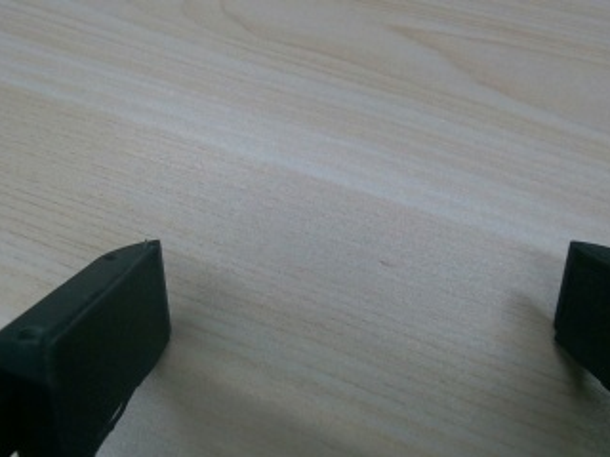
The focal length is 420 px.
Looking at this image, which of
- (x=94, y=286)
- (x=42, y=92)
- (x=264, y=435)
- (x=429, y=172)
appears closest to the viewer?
(x=94, y=286)

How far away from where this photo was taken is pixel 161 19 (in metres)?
0.15

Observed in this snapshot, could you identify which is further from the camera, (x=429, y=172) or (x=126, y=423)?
(x=429, y=172)

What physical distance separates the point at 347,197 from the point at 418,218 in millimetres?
20

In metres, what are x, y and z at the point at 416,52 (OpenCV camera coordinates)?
(0.038, -0.060, 0.139)

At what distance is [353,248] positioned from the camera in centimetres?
10.7

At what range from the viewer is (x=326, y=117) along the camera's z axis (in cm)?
12.8

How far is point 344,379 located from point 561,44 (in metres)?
0.13

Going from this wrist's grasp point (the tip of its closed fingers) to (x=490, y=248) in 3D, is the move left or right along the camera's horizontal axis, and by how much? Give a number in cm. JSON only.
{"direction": "right", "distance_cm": 3.4}

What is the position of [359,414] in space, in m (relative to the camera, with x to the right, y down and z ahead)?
(0.012, 0.041, 0.090)

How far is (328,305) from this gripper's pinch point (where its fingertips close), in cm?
1.8

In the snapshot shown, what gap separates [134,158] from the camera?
12.4 centimetres

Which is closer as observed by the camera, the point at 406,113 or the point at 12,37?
the point at 406,113

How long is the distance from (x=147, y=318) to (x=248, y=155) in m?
0.06

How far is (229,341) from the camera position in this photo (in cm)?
9.8

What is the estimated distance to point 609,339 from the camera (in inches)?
2.73

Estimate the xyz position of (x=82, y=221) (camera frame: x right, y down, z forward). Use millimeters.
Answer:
(-60, -2, 115)

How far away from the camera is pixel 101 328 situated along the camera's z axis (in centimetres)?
6.5

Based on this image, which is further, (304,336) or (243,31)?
(243,31)

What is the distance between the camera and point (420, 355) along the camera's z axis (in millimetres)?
95

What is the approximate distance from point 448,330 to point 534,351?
0.065 feet

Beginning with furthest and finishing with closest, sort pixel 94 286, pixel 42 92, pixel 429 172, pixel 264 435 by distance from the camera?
pixel 42 92 > pixel 429 172 > pixel 264 435 > pixel 94 286

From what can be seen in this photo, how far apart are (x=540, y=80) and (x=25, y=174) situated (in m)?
0.16

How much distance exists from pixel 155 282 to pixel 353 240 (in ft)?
0.17

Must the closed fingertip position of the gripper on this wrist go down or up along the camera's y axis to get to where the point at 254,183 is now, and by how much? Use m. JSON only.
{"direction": "up", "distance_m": 0.019}

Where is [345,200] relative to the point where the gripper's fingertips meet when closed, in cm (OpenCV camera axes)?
(-0.3, -1.4, 0.2)

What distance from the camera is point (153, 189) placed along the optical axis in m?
0.12
